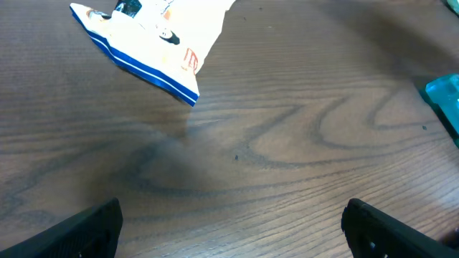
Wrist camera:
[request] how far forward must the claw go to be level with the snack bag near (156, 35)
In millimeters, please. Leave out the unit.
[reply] 131
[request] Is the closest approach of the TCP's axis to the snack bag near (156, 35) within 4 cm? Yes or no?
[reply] no
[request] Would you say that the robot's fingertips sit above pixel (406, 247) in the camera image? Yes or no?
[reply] yes
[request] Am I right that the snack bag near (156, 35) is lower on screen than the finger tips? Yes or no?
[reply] no
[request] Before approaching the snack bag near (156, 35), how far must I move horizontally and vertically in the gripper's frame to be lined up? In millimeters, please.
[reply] 60 left and 58 up
